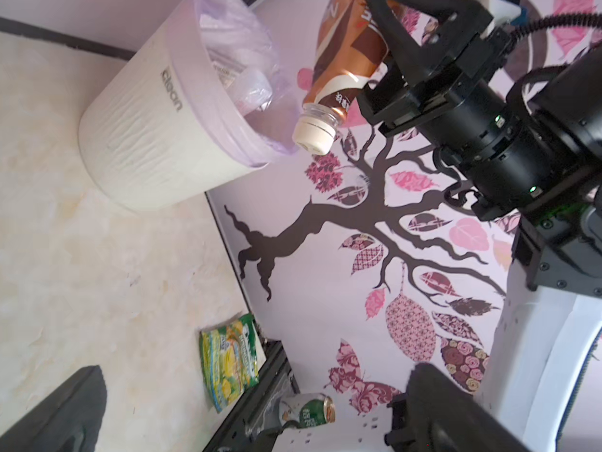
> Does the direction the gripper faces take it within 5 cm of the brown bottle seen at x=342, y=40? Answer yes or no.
no
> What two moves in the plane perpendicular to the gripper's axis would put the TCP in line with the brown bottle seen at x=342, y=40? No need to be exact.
right 7 cm, then up 8 cm
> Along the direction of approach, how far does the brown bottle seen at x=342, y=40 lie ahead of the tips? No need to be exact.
23 cm
